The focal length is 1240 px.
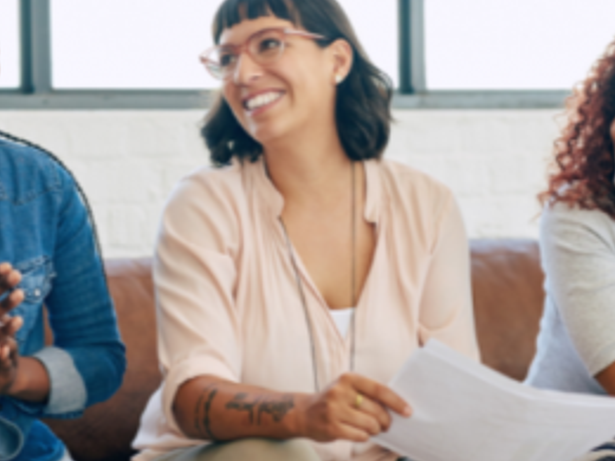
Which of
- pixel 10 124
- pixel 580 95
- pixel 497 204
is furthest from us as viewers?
pixel 497 204

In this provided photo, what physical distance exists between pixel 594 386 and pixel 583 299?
0.17 meters

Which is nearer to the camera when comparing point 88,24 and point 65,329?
point 65,329

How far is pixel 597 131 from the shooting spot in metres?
2.11

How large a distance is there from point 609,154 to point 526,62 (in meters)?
1.48

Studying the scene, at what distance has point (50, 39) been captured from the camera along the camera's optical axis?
2.97 m

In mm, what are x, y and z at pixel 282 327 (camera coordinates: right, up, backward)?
(-37, -142, -1829)

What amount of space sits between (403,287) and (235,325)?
0.26 meters

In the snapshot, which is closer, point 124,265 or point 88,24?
point 124,265

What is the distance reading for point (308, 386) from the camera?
1832 mm

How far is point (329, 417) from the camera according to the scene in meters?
1.55

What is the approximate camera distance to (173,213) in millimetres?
1848

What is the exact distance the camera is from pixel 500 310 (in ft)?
8.36

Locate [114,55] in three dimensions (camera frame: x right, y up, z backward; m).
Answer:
(-0.49, 0.44, -3.08)

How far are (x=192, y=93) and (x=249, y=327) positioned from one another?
1.38m

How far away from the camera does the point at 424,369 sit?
4.90 ft

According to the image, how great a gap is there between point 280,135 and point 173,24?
1.34 meters

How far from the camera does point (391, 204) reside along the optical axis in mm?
1942

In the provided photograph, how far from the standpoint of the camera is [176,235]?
1.82 meters

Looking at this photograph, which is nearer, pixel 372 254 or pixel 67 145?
pixel 372 254

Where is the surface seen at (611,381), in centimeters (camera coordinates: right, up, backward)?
(46, -23, -195)

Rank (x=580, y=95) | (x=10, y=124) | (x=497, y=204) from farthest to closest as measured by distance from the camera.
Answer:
(x=497, y=204)
(x=10, y=124)
(x=580, y=95)

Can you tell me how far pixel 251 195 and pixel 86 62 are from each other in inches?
51.0
